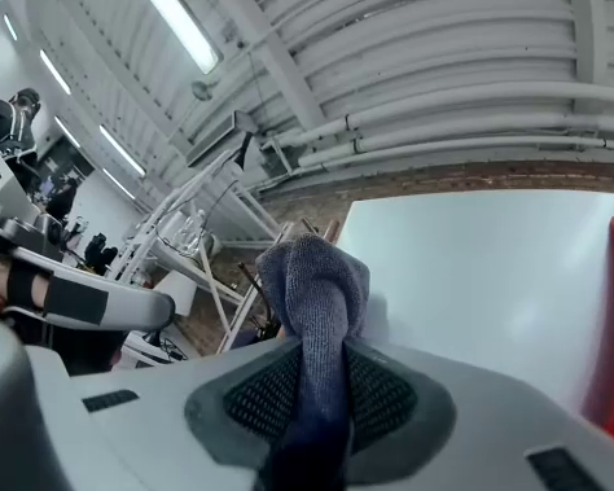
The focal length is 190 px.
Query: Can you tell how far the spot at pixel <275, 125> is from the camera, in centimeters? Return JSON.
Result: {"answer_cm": 166}
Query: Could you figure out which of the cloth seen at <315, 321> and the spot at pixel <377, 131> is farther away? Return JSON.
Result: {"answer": "spot at pixel <377, 131>"}
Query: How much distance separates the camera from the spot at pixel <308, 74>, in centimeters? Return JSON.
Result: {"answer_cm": 117}
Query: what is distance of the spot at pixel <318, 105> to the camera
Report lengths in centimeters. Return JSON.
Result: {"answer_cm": 133}
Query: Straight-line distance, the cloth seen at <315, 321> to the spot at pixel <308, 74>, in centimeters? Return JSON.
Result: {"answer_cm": 169}
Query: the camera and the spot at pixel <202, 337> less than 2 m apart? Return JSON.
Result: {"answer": true}
